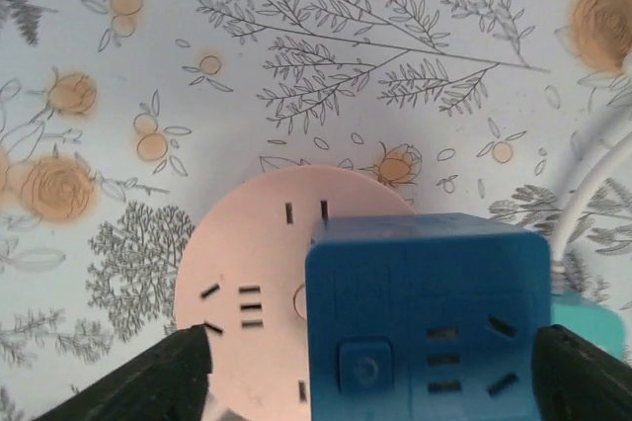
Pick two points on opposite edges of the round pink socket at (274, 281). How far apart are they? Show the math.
True size ≈ 9.6 cm
Edge pixels: (219, 401), (329, 167)
Size in the image = sqrt((329 - 219)^2 + (401 - 167)^2) = 259 px
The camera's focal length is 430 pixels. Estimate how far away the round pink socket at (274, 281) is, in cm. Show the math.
Distance from the camera = focal length * true size / size in the image = 430 * 9.6 / 259 = 15.9 cm
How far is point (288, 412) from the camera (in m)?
0.16
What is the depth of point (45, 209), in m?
0.18
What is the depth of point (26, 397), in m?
0.18
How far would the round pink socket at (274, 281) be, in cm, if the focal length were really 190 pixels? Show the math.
Distance from the camera = focal length * true size / size in the image = 190 * 9.6 / 259 = 7.0 cm
